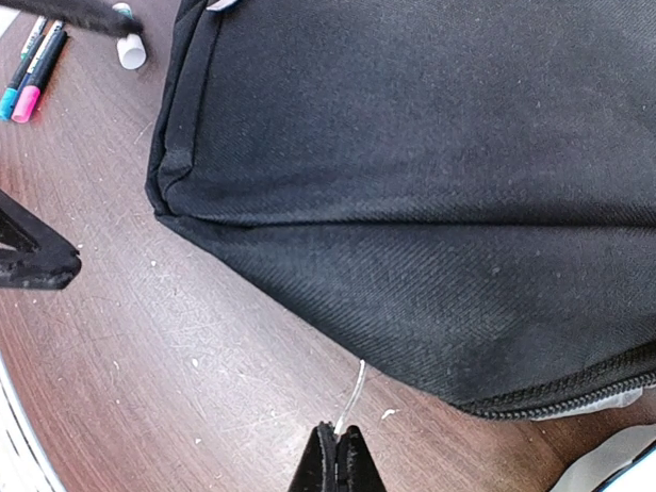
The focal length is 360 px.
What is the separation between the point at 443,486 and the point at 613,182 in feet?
0.48

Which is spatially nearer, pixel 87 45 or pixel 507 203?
pixel 507 203

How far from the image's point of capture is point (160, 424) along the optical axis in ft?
0.57

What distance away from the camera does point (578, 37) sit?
0.320 ft

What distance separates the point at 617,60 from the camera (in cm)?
9.2

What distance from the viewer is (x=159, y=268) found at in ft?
0.62

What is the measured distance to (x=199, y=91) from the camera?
0.519ft

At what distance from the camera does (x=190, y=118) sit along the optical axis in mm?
158

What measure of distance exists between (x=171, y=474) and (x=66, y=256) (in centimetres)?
14.9

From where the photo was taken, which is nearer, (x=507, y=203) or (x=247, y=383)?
(x=507, y=203)

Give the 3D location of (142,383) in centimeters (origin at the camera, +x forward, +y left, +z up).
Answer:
(18.1, 10.8, -8.0)

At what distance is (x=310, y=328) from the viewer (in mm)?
166

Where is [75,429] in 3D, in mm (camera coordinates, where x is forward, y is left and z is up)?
(188, 179, -129)

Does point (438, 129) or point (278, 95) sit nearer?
point (438, 129)

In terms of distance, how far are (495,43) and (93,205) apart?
0.818 ft

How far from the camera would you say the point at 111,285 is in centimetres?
19.6

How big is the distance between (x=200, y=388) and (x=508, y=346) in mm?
151
